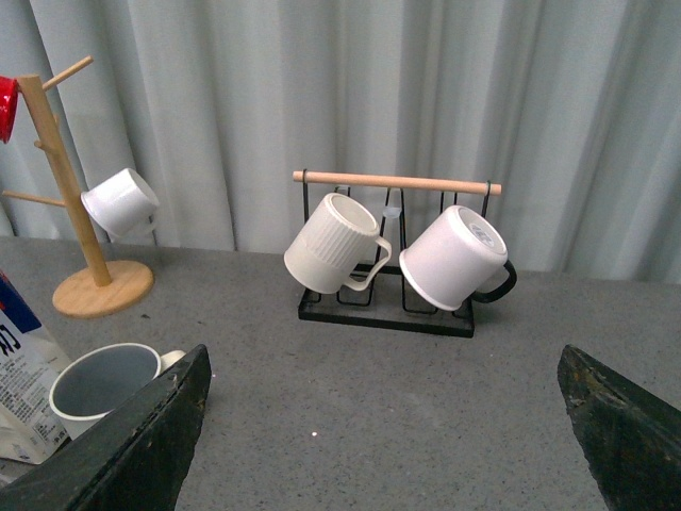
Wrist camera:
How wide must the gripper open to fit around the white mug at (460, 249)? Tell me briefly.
4.3in wide.
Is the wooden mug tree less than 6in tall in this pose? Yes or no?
No
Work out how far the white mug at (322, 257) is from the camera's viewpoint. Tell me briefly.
It's 19.1in away.
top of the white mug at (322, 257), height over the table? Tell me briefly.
Its top is 6.3in up.
